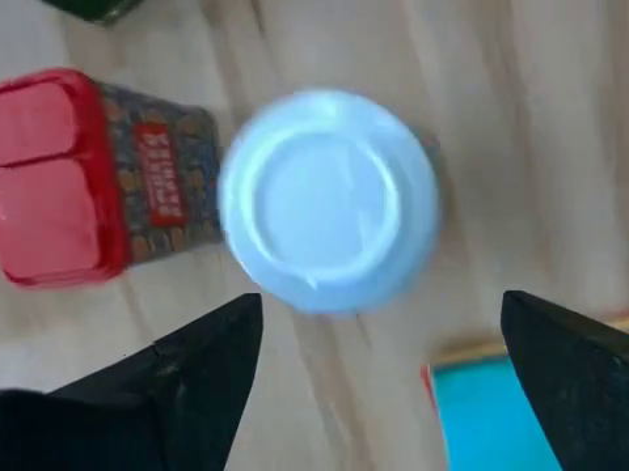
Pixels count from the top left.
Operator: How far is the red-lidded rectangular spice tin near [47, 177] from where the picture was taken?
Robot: The red-lidded rectangular spice tin near [47, 177] sits about 0.131 meters away.
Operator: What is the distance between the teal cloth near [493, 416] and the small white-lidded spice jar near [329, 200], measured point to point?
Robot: It's about 0.124 meters.
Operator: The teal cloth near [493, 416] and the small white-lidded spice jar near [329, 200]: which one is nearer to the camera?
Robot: The small white-lidded spice jar, by the look of it.
